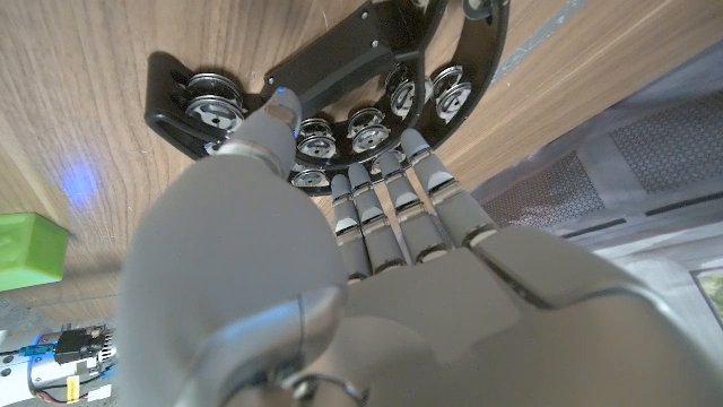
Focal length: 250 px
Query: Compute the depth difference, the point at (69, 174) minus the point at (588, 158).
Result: -156 mm.
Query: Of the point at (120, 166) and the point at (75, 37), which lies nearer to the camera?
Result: The point at (75, 37).
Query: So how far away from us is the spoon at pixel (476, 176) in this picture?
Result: No spoon visible.
